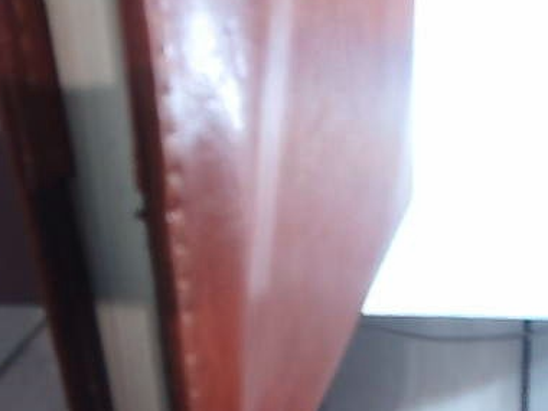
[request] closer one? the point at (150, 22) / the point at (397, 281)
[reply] the point at (150, 22)
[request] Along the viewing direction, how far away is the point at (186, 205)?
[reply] 65mm
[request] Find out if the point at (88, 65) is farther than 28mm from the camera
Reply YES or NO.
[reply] YES
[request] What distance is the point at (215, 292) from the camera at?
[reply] 72mm
